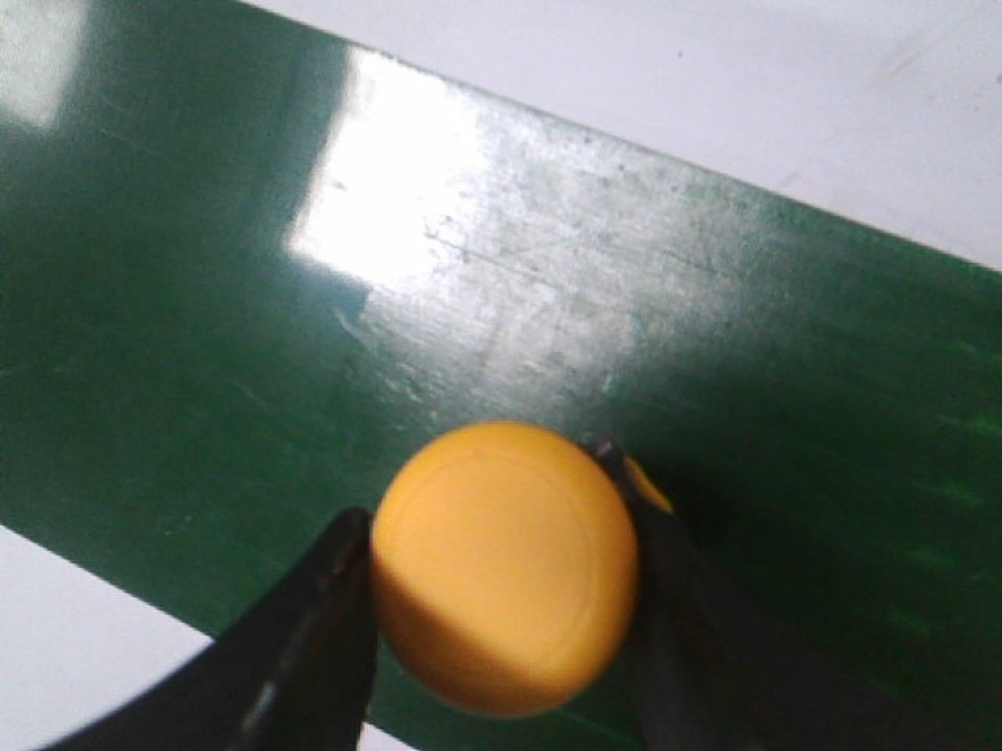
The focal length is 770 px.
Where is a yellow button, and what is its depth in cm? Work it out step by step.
Pixel: (506, 543)
Edge pixels: (504, 423), (504, 715)
Size in pixels = 715 - 423 = 292 px
Physical size ~ 3.5 cm
Depth = focal length * physical size / size in pixels = 770 * 3.5 / 292 = 9.2 cm
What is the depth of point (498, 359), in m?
0.180
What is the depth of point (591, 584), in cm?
9.3
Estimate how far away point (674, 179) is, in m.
0.173
